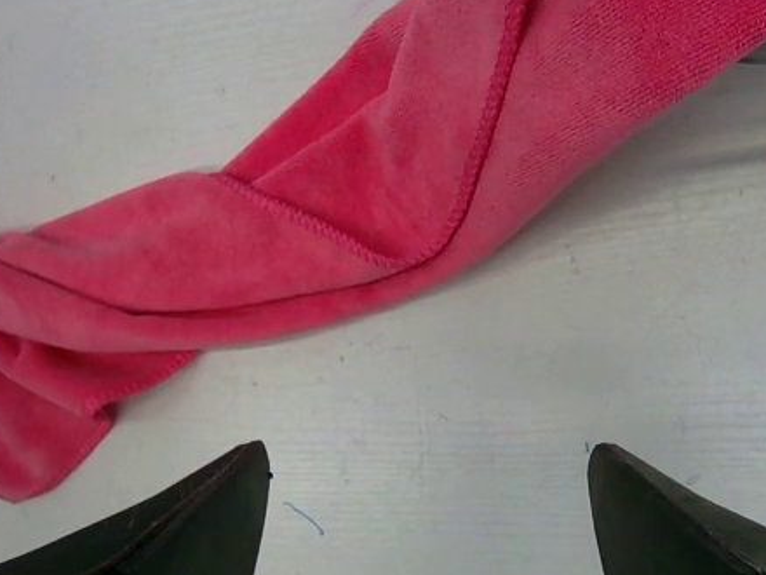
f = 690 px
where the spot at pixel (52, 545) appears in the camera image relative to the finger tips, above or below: below
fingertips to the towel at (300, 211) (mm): 170
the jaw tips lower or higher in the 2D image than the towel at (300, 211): lower
